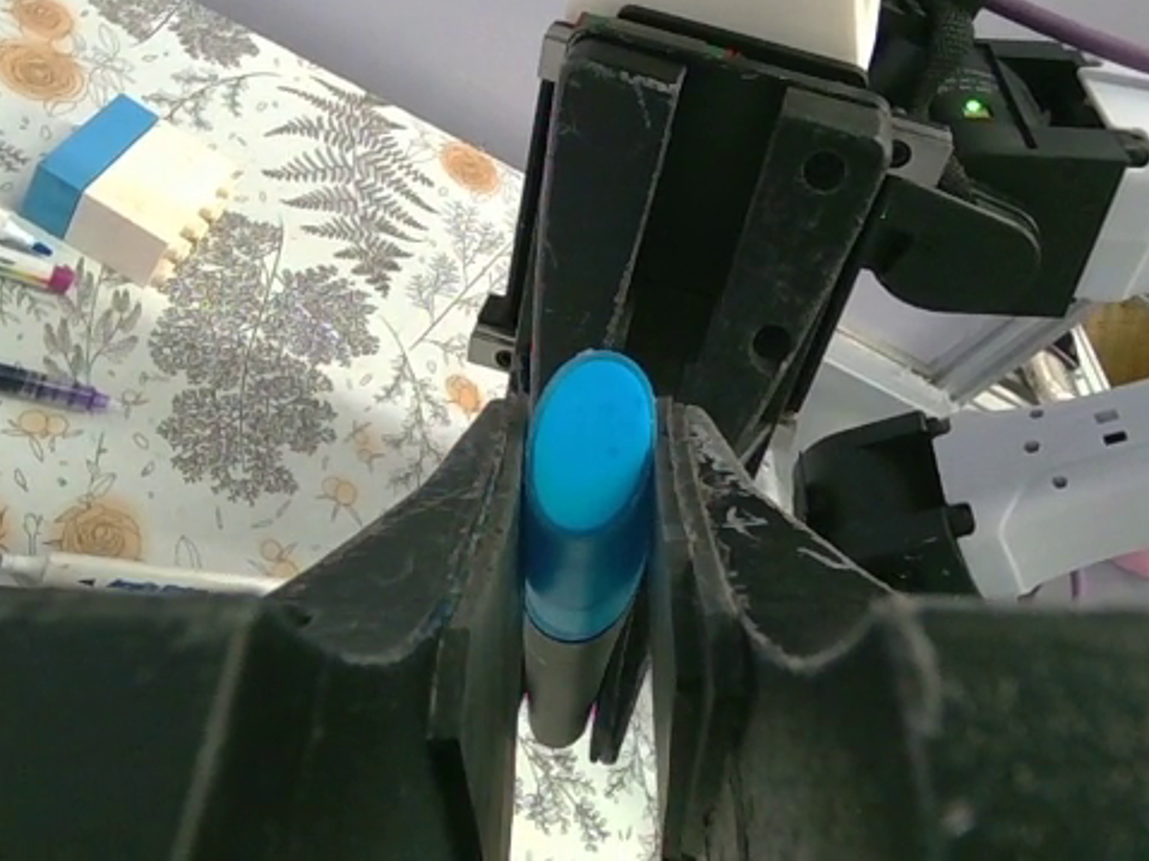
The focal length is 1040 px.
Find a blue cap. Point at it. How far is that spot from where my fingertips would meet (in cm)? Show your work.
Where the fingertips would meet: at (601, 426), depth ≈ 14.9 cm
Blue cap: at (586, 524), depth ≈ 11.9 cm
Forward = object depth - fingertip depth = 11.9 - 14.9 = -3.0 cm
Right of the fingertips ≈ -0.1 cm
Down from the fingertips ≈ 0.8 cm
Straight-line distance = √(forward² + right² + down²) = √((-3.0)² + (-0.1)² + 0.8²) = 3.1 cm
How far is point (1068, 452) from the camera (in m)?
0.390
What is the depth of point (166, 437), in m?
0.401
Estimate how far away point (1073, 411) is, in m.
0.403
